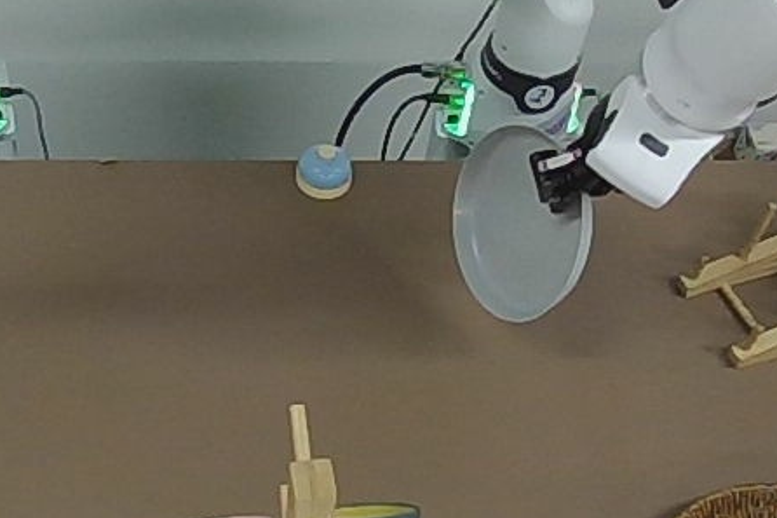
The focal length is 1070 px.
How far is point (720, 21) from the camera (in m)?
0.68
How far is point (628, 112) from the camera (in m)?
0.78
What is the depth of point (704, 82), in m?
0.71
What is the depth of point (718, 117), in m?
0.74
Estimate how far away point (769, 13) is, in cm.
65.4
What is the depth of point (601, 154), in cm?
77.5
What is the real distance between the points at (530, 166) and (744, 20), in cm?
24.6
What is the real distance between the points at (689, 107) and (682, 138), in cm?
3.1
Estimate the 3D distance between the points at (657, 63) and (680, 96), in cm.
3.1
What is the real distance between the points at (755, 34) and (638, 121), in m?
0.12
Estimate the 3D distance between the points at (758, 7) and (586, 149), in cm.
20.9
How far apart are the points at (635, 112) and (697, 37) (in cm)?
8.1
